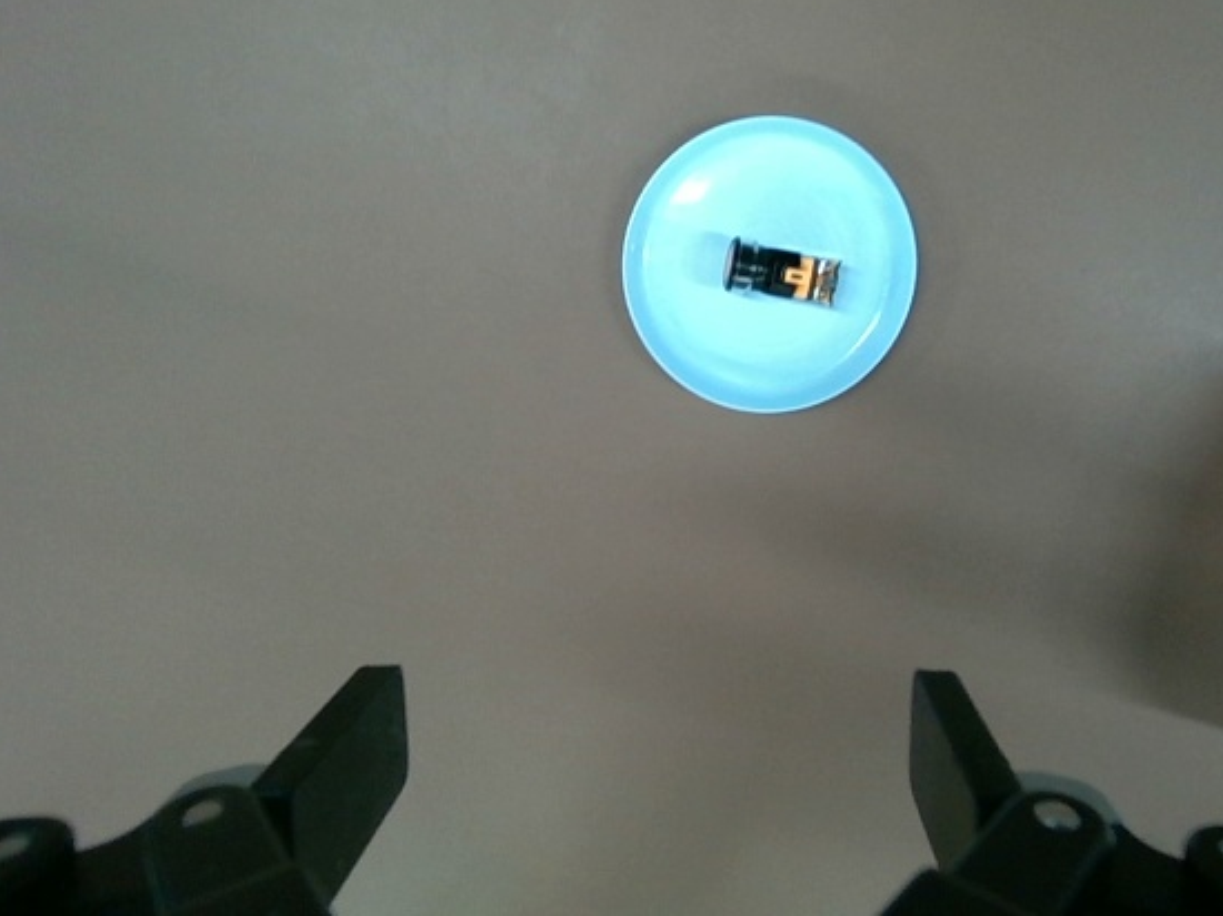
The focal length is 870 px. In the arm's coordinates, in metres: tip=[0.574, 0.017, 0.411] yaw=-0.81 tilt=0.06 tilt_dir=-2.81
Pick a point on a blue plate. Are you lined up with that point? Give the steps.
Blue plate: pixel (685, 325)
Going straight down, the gripper lands at: (712, 398)
Offset right in the image ≈ -0.016 m
Offset up in the image ≈ 0.047 m
Image right, in the arm's axes = (cos(yaw), sin(yaw)) = (cos(-0.81), sin(-0.81)) = (0.689, -0.724)
Image up, in the arm's axes = (-sin(yaw), cos(yaw)) = (0.724, 0.689)
Move = offset right * image right + offset up * image up = -0.016 * (0.689, -0.724) + 0.047 * (0.724, 0.689) = (0.023, 0.044) m
Target = tip + move = (0.574, 0.017) + (0.023, 0.044) = (0.597, 0.061) m
Distance to move = sqrt(0.023^2 + 0.044^2) = 0.050 m
Lined up (within 0.02 m)? 0.050 >= 0.02, so no
